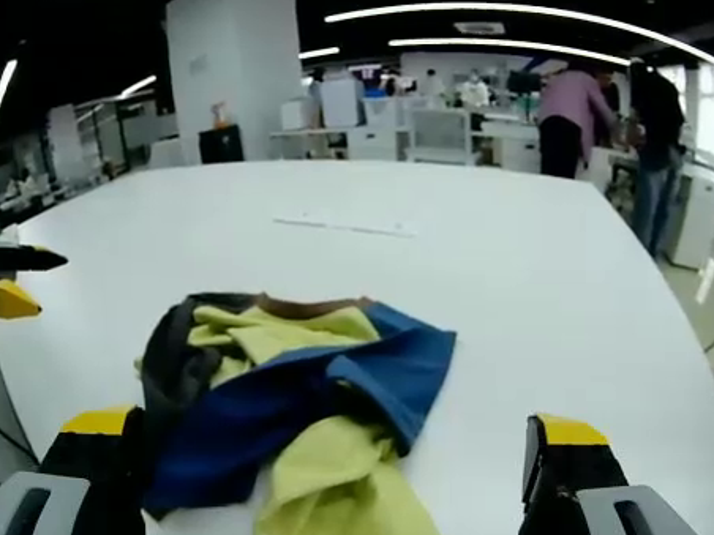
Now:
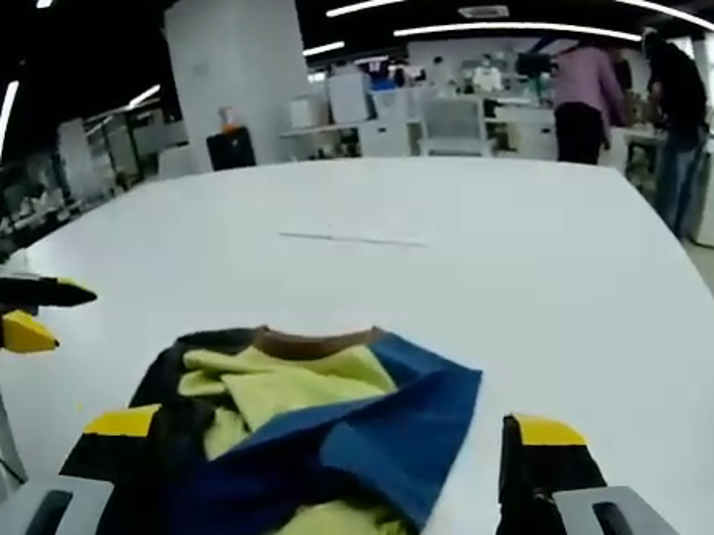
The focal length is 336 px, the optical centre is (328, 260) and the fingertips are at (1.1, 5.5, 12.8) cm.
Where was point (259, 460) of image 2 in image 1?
[269, 383]
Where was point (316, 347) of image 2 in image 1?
[312, 308]
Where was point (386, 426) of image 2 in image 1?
[376, 364]
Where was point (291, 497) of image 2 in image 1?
[295, 420]
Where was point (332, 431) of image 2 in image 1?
[333, 360]
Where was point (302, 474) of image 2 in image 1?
[308, 393]
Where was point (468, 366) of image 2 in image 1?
[443, 328]
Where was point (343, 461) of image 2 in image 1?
[347, 376]
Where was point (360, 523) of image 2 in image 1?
[360, 437]
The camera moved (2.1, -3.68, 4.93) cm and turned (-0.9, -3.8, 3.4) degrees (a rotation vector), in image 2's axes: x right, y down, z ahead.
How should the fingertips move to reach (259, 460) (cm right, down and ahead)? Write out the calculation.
In image 1: (269, 383)
Lens distortion: too large to triangulate
Estimated depth ≈ 16.7 cm
Right of the camera ≈ -4.0 cm
Down from the camera ≈ 11.6 cm
From the fingertips = (right, down, depth) − fingertips = (-4.0, 11.6, 16.7) − (1.1, 5.5, 12.8) = (-5.1, 6.1, 3.9) cm
Would the fingertips close on that exact spot? no
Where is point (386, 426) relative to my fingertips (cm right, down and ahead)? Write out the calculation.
In image 1: (376, 364)
Lens distortion: too large to triangulate
Estimated depth ≈ 20.7 cm
Right of the camera ≈ 4.0 cm
Down from the camera ≈ 11.4 cm
From the fingertips = (right, down, depth) − fingertips = (4.0, 11.4, 20.7) − (1.1, 5.5, 12.8) = (2.9, 5.9, 7.9) cm
Would the fingertips close on that exact spot? no
